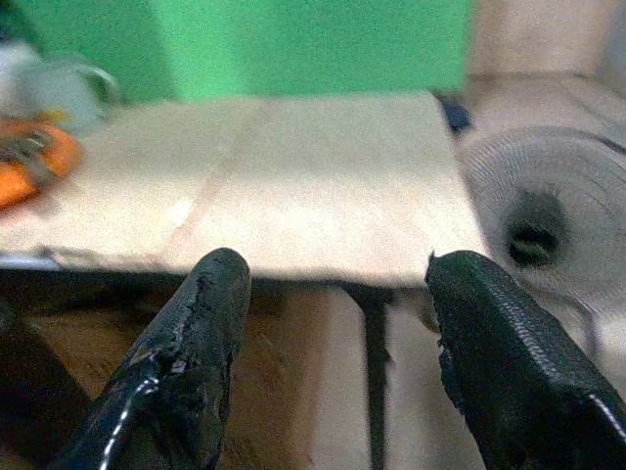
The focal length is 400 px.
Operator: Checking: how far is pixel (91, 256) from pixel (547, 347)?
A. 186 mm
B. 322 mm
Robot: B
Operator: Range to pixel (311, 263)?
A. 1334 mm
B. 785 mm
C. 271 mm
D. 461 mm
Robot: C
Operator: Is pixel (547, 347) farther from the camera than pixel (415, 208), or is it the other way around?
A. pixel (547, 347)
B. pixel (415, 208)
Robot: B
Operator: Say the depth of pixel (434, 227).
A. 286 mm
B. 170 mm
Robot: A
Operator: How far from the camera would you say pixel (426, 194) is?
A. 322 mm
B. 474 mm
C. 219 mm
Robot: A
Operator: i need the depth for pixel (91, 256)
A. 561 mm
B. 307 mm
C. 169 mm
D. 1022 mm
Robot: B
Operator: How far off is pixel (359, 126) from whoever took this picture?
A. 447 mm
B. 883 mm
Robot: A
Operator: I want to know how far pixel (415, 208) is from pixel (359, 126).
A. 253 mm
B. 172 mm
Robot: B
